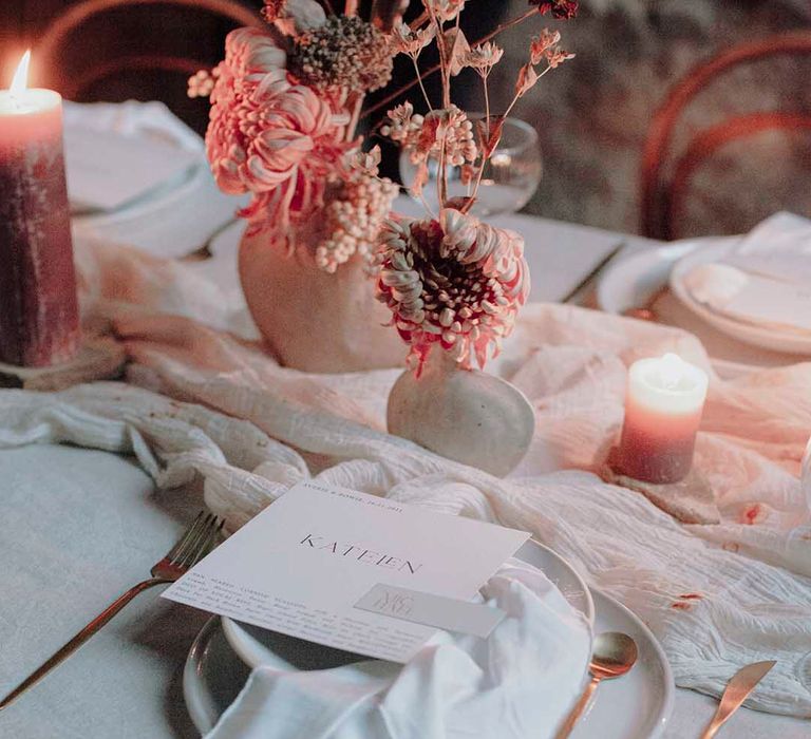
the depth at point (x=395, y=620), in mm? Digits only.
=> 901
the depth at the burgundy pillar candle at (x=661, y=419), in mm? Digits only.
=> 1115
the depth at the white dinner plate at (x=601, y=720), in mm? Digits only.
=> 886
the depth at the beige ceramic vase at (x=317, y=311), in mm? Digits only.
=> 1231
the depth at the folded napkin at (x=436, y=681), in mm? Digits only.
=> 842
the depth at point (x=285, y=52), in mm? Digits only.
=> 1139
